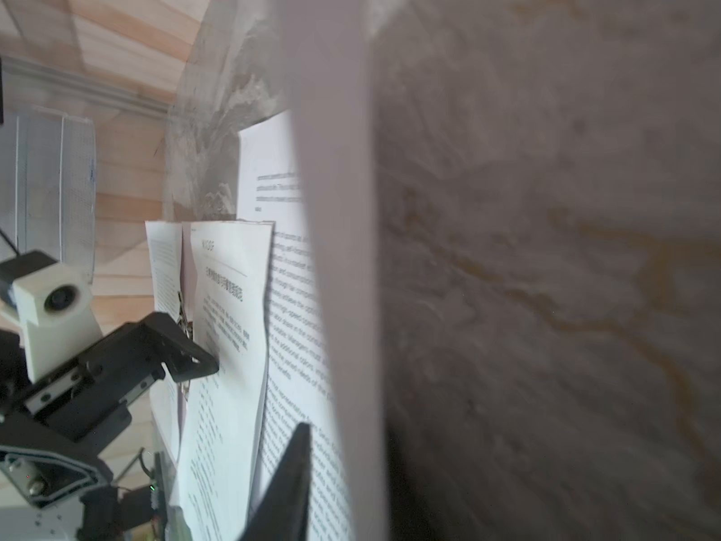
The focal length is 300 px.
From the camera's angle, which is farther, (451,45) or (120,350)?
(120,350)

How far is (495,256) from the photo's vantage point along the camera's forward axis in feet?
0.23

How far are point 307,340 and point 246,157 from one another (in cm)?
13.7

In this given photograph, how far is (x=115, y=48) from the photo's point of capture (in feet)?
1.59

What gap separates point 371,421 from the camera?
101mm

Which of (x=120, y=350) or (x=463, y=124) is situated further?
(x=120, y=350)

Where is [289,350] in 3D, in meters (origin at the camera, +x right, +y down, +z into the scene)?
(-0.036, 0.037, 0.147)

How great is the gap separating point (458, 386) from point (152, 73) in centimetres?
76.4

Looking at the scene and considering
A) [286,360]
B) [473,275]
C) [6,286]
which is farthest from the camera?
[6,286]

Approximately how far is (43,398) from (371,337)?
0.27 meters

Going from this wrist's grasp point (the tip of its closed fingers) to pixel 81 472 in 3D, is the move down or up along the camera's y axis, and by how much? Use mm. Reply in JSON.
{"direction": "down", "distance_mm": 73}

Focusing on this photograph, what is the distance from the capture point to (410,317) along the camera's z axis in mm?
88

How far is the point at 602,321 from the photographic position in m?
0.06

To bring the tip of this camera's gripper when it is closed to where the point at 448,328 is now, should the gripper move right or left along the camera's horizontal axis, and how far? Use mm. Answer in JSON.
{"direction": "right", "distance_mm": 30}

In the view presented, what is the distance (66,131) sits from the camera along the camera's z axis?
55.5cm

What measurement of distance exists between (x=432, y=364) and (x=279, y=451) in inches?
4.52

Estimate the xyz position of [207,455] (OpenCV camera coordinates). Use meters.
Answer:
(-0.136, 0.153, 0.260)

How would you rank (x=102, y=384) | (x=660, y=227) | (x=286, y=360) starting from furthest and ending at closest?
(x=102, y=384) → (x=286, y=360) → (x=660, y=227)

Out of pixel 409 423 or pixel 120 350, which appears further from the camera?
pixel 120 350

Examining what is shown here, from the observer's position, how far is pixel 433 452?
8.2 cm

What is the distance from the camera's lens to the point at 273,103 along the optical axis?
0.17 metres

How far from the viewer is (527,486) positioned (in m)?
0.06

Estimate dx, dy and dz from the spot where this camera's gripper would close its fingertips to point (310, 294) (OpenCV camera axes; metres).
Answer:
(-0.014, -0.039, 0.038)

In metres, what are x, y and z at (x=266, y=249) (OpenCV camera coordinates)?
(-0.054, -0.011, 0.167)

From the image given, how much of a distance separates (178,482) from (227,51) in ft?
1.54

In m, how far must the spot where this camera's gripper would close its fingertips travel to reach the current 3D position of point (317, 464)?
0.04

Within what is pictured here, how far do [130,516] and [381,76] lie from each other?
77.3 cm
